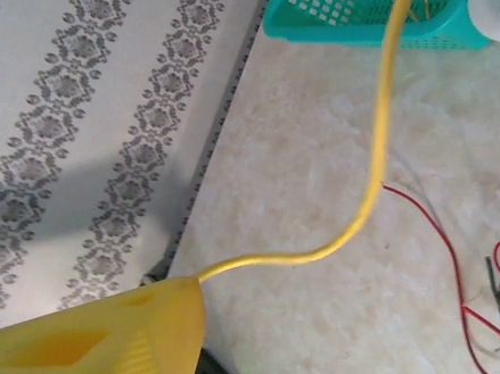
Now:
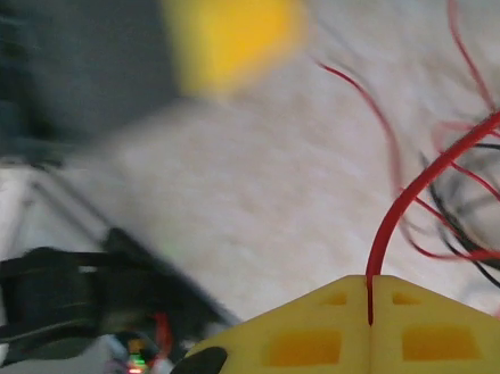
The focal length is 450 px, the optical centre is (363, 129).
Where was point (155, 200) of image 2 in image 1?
[237, 320]
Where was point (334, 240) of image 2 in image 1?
[403, 363]
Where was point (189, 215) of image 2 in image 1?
[266, 335]
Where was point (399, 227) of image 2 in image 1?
[467, 350]
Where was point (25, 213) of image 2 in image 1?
hidden
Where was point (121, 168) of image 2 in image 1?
[208, 288]
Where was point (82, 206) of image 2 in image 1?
hidden
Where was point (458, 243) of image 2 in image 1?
out of view
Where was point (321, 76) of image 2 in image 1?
[385, 196]
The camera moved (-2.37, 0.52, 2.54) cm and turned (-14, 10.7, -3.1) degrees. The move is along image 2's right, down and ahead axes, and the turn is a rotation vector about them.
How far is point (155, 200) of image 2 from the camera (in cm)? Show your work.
Same point in image 1: (237, 320)
Lens distortion: small
With the camera's turn undone = (237, 320) rotated by (14, -10.7, 3.1) degrees = (145, 200)
Shift in x = 145 - 155 = -10 px
Pixels from centre = 145 - 363 = -218 px
Depth = (focal length · move right - pixels from centre · move ahead) / shift = (450 · (-2.37) - (-218) · 2.54) / (-10) = (-1066.5 - (-553.72)) / (-10) = -512.78 / (-10) = 51.3 cm
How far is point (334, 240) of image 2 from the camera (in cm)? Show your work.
Same point in image 1: (403, 363)
Lens distortion: small
With the camera's turn undone = (403, 363) rotated by (14, -10.7, 3.1) degrees = (310, 237)
Shift in x = 310 - 334 = -24 px
Pixels from centre = 310 - 363 = -53 px
Depth = (focal length · move right - pixels from centre · move ahead) / shift = (450 · (-2.37) - (-53) · 2.54) / (-24) = (-1066.5 - (-134.62)) / (-24) = -931.88 / (-24) = 38.8 cm
